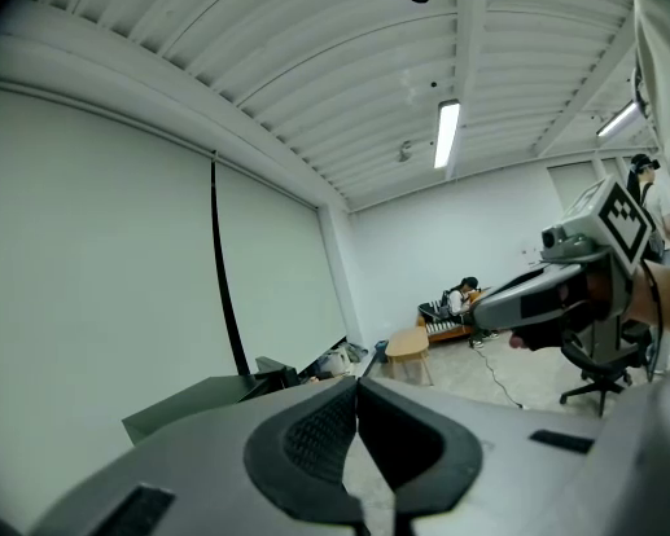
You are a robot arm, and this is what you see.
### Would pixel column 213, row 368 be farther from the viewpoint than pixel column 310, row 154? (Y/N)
N

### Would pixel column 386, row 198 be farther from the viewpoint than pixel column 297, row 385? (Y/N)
Y

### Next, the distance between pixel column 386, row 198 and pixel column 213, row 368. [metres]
Looks like 3.52 meters.

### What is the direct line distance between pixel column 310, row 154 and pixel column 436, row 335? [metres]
About 3.08 meters apart.

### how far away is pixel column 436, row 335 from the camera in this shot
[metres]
Roughly 2.65 meters from the viewpoint.

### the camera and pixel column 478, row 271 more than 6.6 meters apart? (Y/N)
N

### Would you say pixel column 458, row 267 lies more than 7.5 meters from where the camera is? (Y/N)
N

